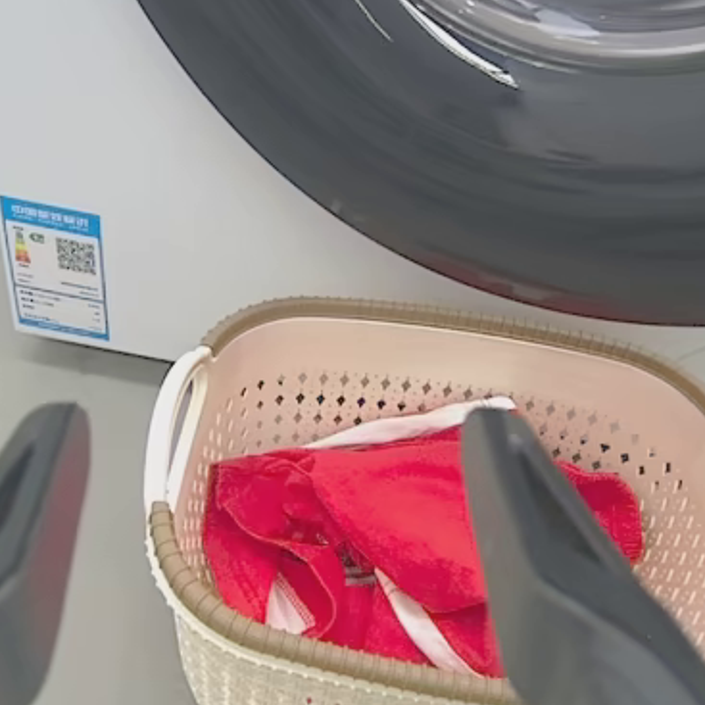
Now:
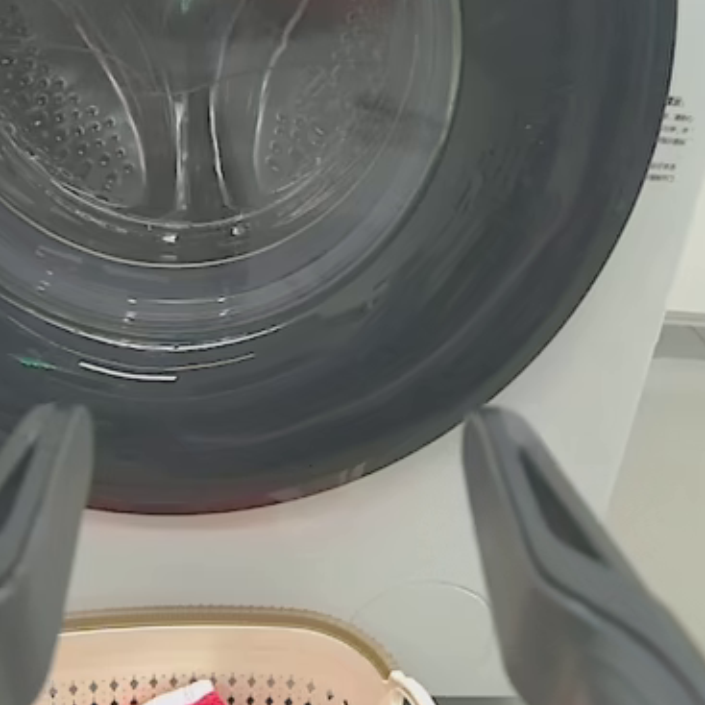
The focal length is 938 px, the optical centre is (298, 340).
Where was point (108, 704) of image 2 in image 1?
[396, 403]
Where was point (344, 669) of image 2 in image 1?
[663, 414]
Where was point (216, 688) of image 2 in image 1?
[514, 408]
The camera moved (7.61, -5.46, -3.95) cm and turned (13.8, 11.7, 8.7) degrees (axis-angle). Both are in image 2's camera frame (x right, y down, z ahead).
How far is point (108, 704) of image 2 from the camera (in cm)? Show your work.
In image 1: (396, 403)
Lens distortion: small
Without the rotation = (396, 403) rotated by (-13.8, -11.7, -8.7) degrees = (230, 636)
Disparity in x = 230 − 108 = 122 px
Pixels from centre = 230 − 298 = -68 px
Depth = (focal length × move right − pixels from centre × move ahead) ÷ disparity = (938 × 7.61 − (-68) × (-3.95)) ÷ 122 = (7138.18 − 268.6) ÷ 122 = 6869.58 ÷ 122 = 56.3 cm
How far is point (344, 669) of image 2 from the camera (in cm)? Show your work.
In image 1: (663, 414)
Lens distortion: small
Without the rotation = (663, 414) rotated by (-13.8, -11.7, -8.7) degrees = (490, 597)
Disparity in x = 490 − 344 = 146 px
Pixels from centre = 490 − 298 = 192 px
Depth = (focal length × move right − pixels from centre × move ahead) ÷ disparity = (938 × 7.61 − 192 × (-3.95)) ÷ 146 = (7138.18 − (-758.4)) ÷ 146 = 7896.58 ÷ 146 = 54.1 cm
